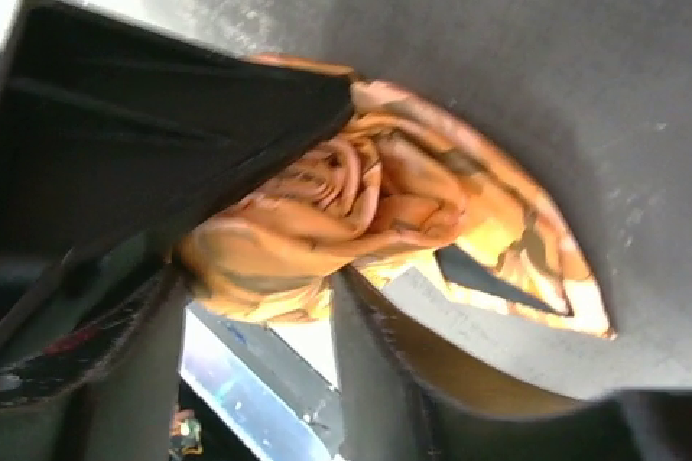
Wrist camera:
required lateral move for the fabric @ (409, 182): right
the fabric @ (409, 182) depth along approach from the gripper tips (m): 0.01
